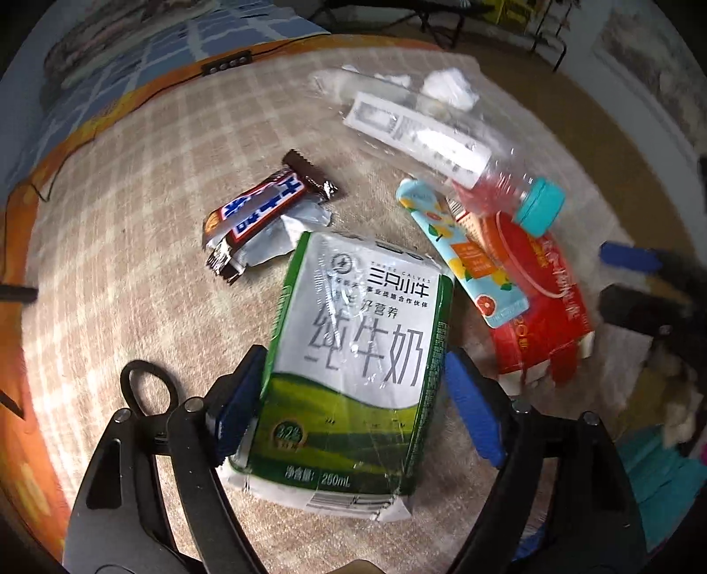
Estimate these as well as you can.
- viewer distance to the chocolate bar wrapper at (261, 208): 13 cm.
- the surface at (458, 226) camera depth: 15 cm.
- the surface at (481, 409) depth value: 7 cm.
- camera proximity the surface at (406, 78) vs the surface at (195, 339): The surface at (195, 339).
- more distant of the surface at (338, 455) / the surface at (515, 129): The surface at (515, 129).
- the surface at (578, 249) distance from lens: 17 cm.
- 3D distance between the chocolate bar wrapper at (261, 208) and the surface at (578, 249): 24 cm.
